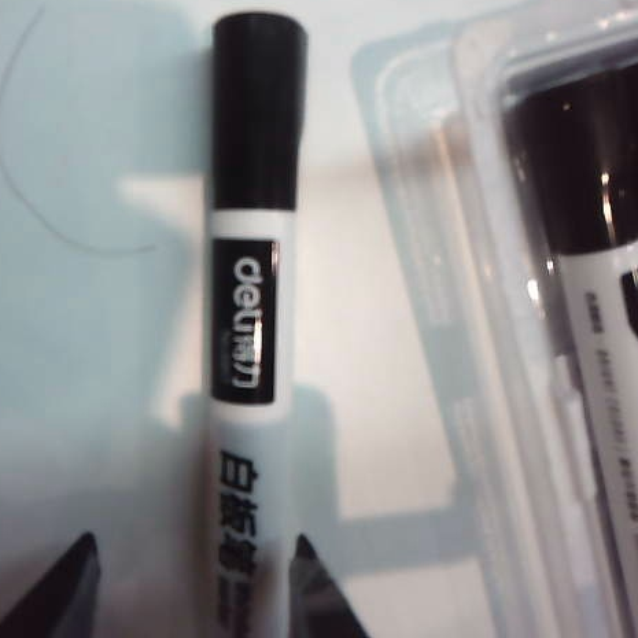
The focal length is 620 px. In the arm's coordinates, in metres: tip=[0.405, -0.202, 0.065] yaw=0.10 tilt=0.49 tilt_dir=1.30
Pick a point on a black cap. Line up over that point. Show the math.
Black cap: pixel (260, 55)
Where the gripper would land: (181, 505)
Error right in the image: about 0.010 m
Error up in the image: about 0.077 m
Image right, in the arm's axes = (cos(yaw), sin(yaw)) = (cos(0.10), sin(0.10)) = (0.995, 0.100)
Image up, in the arm's axes = (-sin(yaw), cos(yaw)) = (-0.100, 0.995)
Move = error right * image right + error up * image up = 0.010 * (0.995, 0.100) + 0.077 * (-0.100, 0.995) = (0.002, 0.078) m
Goal = tip + move = (0.405, -0.202) + (0.002, 0.078) = (0.407, -0.124) m
Distance to move = sqrt(0.002^2 + 0.078^2) = 0.078 m
Already lined up (within 0.02 m)? 0.078 >= 0.02, so no
